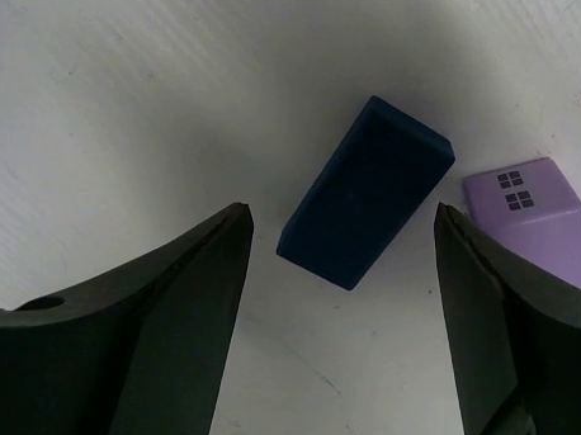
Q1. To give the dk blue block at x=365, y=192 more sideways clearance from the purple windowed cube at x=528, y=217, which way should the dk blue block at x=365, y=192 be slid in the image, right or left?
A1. Left.

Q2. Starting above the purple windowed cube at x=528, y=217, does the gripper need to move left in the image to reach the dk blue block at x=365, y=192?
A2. Yes.

